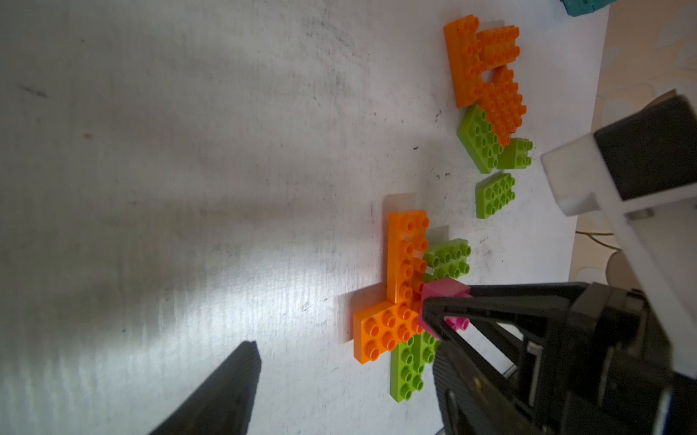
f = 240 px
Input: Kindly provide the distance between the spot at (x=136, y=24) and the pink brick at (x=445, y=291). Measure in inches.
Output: That's roughly 8.4 inches.
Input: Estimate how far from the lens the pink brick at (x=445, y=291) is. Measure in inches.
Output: 6.9 inches, roughly.
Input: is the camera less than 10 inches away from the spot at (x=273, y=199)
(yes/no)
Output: Yes
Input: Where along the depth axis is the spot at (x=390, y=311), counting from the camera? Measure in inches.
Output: It's 7.1 inches away.
